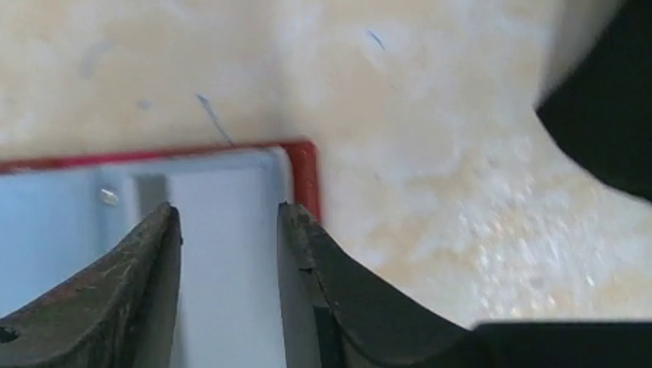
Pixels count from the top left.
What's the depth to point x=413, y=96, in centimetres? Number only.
23.0
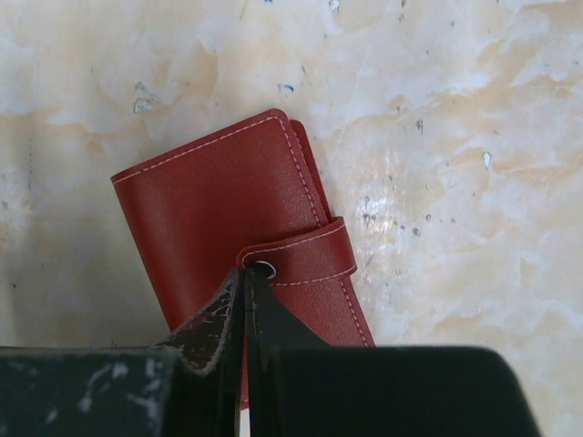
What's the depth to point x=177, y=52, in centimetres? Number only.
15.2
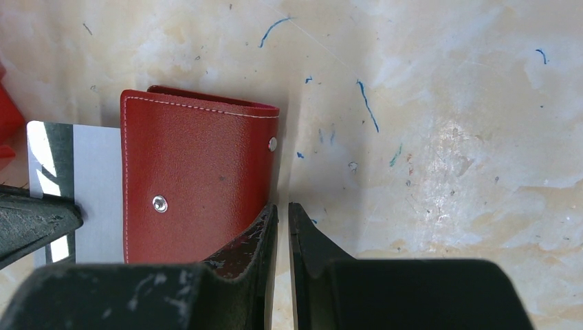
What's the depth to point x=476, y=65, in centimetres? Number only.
11.8
